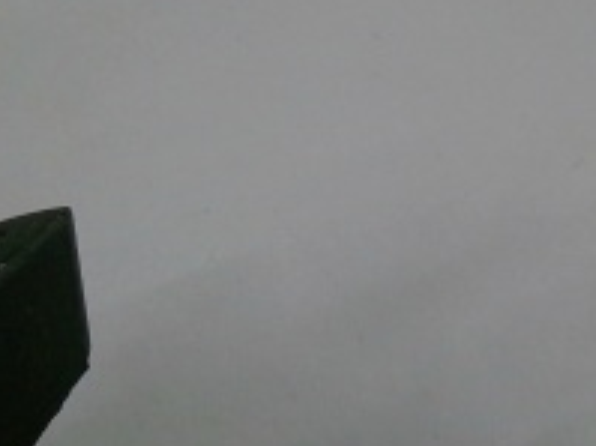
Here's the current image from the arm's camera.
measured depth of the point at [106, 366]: 14.7 centimetres.
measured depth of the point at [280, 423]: 13.9 centimetres.
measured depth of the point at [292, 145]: 18.8 centimetres.
